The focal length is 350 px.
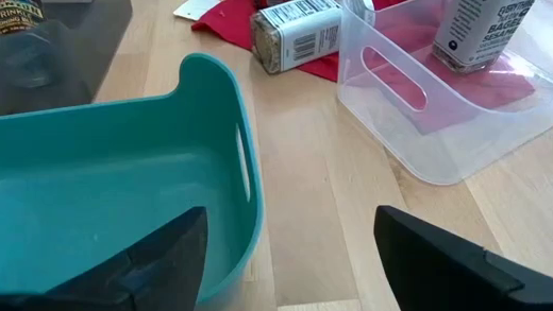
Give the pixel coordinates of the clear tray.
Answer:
(474, 108)

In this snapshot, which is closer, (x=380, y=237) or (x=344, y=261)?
(x=380, y=237)

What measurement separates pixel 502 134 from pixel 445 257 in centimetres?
16.8

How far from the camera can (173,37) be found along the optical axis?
0.349m

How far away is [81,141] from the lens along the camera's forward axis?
0.231 metres

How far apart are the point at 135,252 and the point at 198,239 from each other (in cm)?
2.2

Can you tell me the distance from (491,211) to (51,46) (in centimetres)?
32.4

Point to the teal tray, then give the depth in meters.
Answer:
[81, 214], 0.223 meters

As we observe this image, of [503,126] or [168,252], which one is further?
[503,126]

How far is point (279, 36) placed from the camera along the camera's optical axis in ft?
0.935

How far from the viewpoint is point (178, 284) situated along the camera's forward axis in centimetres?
7.6

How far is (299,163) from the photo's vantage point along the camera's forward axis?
256 millimetres

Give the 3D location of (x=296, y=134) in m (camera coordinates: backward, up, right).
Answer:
(-0.273, 0.017, 0.015)

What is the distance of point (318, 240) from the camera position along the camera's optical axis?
220 millimetres

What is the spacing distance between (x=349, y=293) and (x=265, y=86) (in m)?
0.184

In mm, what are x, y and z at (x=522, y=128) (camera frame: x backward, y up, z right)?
(-219, 16, 153)

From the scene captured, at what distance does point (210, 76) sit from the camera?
0.675 feet

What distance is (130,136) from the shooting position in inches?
9.29

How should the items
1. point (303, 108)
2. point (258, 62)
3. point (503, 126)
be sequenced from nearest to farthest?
1. point (503, 126)
2. point (303, 108)
3. point (258, 62)
